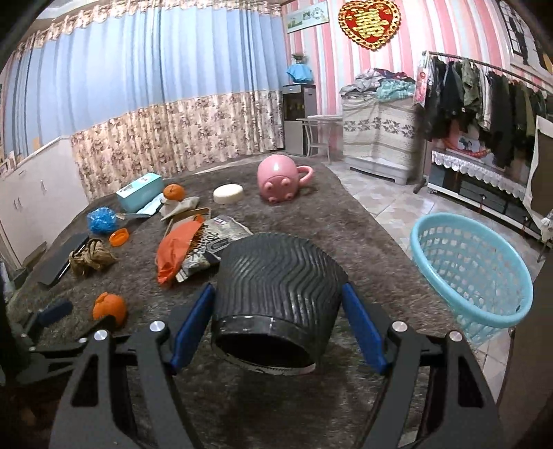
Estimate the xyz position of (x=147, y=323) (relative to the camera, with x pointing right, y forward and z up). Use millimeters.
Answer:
(-133, 171, -99)

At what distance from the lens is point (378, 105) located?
61.88 inches

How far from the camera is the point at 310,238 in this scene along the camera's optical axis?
0.907 feet

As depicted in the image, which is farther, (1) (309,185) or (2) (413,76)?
(2) (413,76)

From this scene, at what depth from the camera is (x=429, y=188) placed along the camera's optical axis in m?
1.621

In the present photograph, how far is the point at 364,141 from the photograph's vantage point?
186.8 centimetres

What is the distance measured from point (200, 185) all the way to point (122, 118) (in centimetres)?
215.8

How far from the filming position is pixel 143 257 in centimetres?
26.8

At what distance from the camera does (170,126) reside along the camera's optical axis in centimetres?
206.1

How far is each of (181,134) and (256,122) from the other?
3.469ft

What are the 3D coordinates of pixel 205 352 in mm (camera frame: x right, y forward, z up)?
(-61, 149, -106)

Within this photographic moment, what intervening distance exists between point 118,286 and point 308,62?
3.263 m

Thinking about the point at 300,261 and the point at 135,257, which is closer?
the point at 300,261

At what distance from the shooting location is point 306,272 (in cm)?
9.9

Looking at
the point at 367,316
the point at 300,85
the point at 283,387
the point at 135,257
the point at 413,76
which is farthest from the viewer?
the point at 300,85

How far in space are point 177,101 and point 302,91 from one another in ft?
5.208

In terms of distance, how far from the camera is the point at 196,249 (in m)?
0.234
